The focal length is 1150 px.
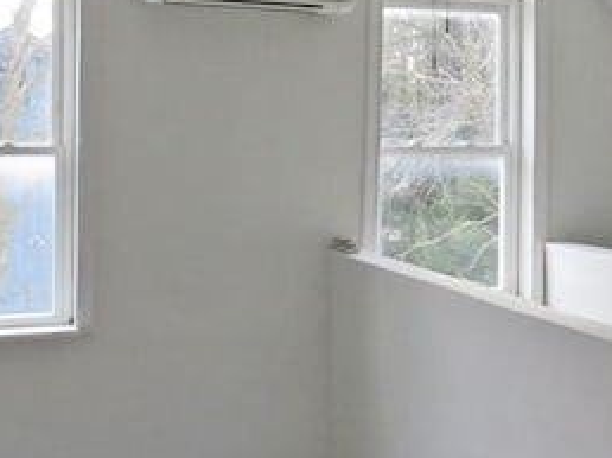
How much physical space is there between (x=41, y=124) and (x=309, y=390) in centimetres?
146

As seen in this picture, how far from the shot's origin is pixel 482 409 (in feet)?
11.4

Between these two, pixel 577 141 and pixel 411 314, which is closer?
pixel 411 314

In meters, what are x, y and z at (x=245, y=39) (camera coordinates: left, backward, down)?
(0.23, -4.37, -0.73)

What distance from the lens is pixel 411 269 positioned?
4051 millimetres

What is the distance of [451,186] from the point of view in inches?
192

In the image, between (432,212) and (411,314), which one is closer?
(411,314)

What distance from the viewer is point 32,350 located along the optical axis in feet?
13.8

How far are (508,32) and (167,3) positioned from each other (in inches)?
61.3

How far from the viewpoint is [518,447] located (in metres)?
3.28

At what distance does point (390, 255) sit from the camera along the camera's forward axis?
189 inches

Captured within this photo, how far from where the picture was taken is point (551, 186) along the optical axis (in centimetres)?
496

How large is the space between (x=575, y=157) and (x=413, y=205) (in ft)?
2.53

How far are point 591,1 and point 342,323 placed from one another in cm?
181

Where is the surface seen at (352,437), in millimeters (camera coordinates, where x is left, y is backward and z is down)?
(-175, -4405, 773)

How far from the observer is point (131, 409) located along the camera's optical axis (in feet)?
14.3

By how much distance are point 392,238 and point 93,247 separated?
4.15 ft

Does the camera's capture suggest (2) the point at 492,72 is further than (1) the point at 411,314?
Yes

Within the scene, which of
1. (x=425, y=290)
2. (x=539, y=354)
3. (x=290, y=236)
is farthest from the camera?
(x=290, y=236)

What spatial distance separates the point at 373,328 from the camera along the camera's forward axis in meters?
4.21

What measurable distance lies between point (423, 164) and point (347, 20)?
0.72 metres

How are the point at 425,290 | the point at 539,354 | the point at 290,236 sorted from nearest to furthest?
the point at 539,354
the point at 425,290
the point at 290,236

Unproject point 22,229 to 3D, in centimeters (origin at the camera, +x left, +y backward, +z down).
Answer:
(103, -423, 0)
